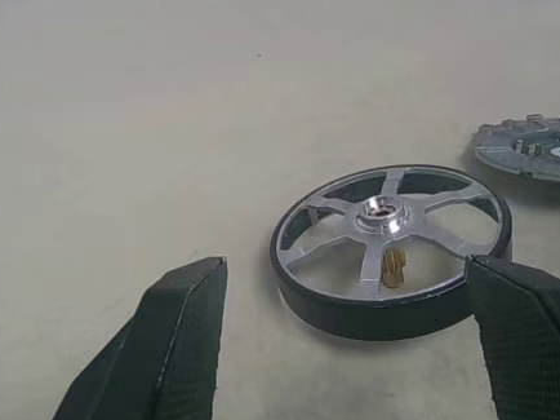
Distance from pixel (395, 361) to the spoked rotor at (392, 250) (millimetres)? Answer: 38 millimetres.
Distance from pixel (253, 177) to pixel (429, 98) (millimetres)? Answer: 120 millimetres.
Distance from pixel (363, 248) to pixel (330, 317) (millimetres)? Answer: 44 millimetres.
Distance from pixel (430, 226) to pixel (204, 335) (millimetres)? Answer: 114 millimetres.
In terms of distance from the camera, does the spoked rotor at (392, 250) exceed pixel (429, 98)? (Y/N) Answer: N.
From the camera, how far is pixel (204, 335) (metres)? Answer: 0.083 metres.
